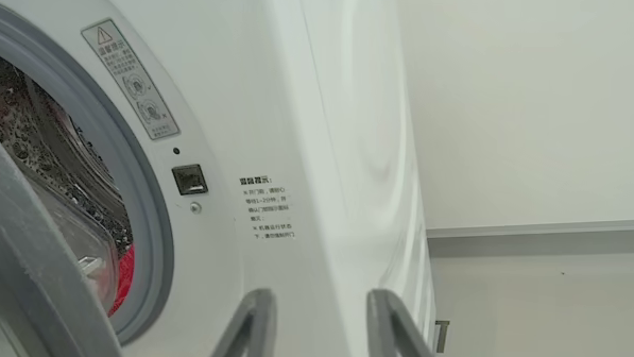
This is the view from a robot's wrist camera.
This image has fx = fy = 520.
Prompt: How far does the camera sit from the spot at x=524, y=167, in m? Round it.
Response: 0.90

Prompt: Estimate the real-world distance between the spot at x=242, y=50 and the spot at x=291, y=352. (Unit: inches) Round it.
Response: 9

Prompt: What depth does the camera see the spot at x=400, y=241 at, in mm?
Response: 589

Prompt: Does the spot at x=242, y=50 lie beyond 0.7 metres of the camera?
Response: no

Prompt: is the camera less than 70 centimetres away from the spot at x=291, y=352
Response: yes

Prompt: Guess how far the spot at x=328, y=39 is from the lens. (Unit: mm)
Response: 380

